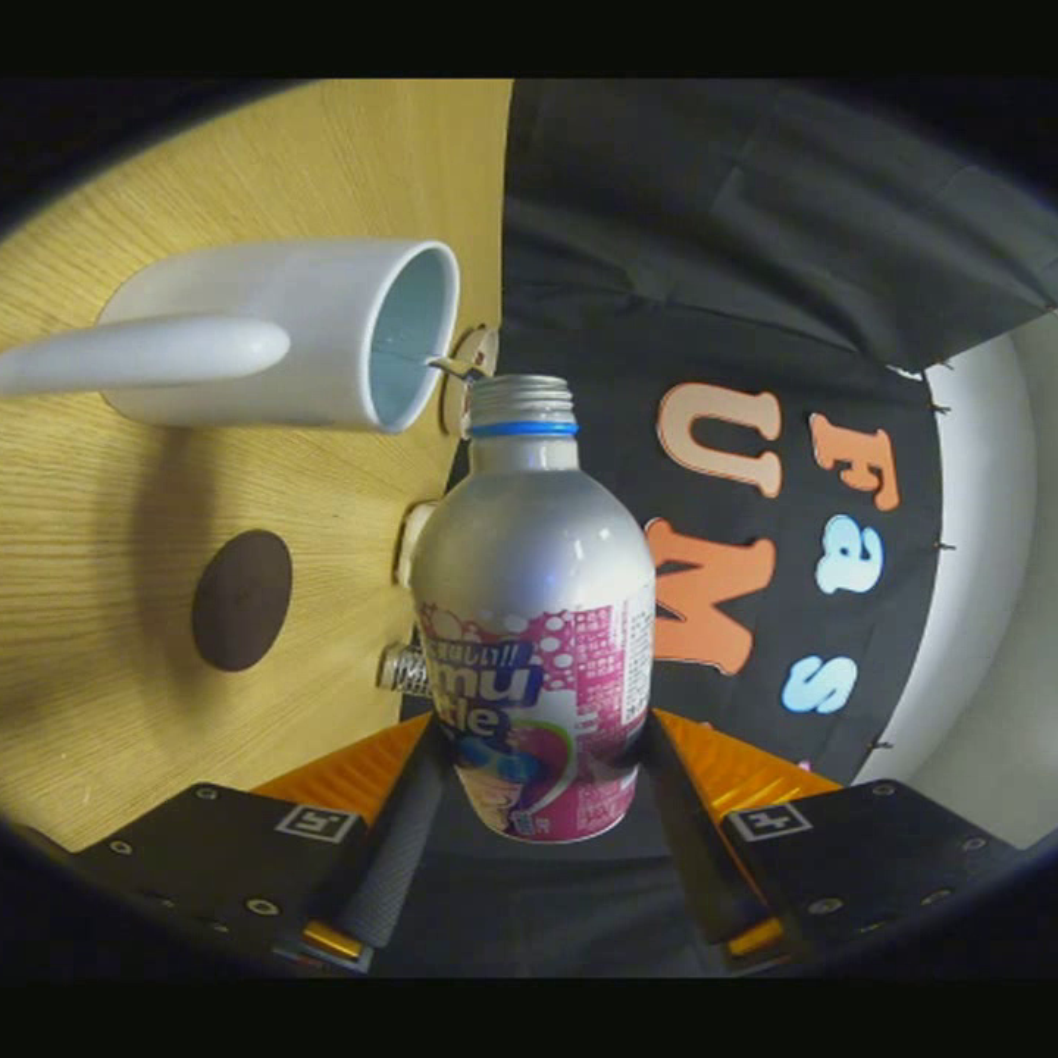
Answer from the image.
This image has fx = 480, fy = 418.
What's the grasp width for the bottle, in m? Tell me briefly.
0.058 metres or so.
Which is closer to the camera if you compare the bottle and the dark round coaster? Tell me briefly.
The bottle is nearer.
